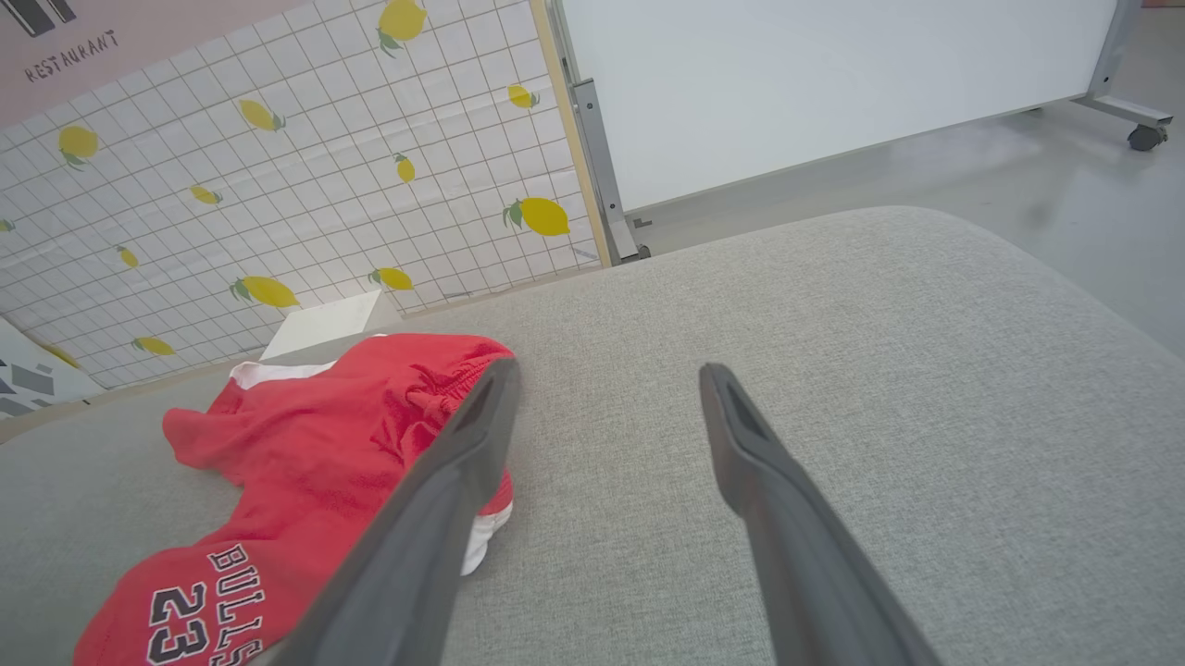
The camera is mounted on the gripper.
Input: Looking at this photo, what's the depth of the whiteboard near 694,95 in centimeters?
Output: The whiteboard near 694,95 is at a depth of 90.8 cm.
